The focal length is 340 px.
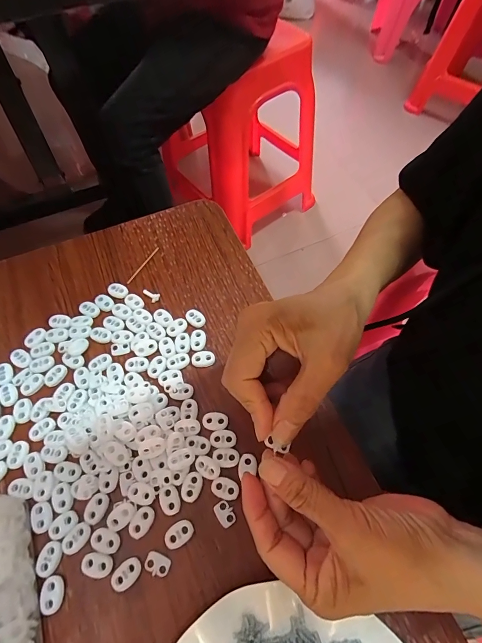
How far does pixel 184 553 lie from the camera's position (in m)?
0.257

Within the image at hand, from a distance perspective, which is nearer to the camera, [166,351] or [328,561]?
[328,561]

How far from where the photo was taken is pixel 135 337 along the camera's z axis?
343mm

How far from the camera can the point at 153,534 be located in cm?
26.3

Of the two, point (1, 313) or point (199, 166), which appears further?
point (199, 166)

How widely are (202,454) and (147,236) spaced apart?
266 mm

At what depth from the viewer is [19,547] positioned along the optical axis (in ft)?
0.843

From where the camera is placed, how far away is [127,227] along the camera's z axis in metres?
0.425

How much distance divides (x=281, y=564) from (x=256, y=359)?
122mm

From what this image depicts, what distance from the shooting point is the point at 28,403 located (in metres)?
0.313

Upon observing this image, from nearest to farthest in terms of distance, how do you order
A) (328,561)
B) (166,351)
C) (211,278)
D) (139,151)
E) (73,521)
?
1. (328,561)
2. (73,521)
3. (166,351)
4. (211,278)
5. (139,151)

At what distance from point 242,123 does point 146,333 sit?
68.6 centimetres

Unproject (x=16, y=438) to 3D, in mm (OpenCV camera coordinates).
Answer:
(-199, 104, 300)

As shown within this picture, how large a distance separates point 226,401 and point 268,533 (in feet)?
0.409

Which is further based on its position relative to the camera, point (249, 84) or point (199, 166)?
point (199, 166)

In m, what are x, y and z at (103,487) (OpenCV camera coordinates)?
(-0.113, 0.137, 0.279)

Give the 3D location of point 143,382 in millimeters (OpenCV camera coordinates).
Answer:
(-90, 57, 314)

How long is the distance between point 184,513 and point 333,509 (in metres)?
0.137

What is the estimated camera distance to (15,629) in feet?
0.725

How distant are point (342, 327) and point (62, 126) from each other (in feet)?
3.733

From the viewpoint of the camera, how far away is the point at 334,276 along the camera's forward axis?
0.271 m

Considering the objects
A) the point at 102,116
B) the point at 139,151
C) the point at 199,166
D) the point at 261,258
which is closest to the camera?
the point at 102,116

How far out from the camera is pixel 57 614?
0.244 meters
